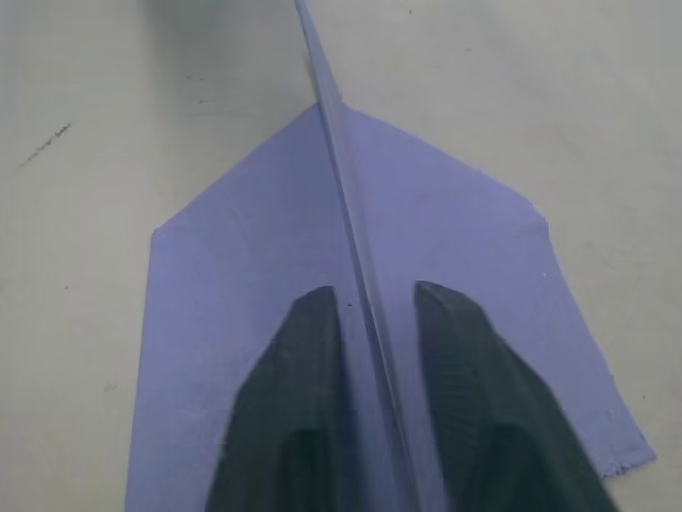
**Locate a paper airplane and estimate the distance from the camera (centimeters).**
(352, 321), 9.6 cm

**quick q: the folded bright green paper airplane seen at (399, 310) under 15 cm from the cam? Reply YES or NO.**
I can't find the folded bright green paper airplane in this picture.

